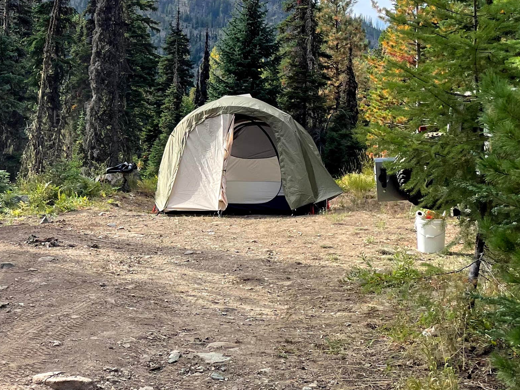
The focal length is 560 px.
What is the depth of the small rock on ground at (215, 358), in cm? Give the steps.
Edge pixels: (198, 358), (231, 358)
Actual span ≈ 22.3 cm
Span in the image = 231 − 198 = 33 px
Depth = focal length × actual span / span in the image = 560 × 22.3 / 33 = 378.4 cm
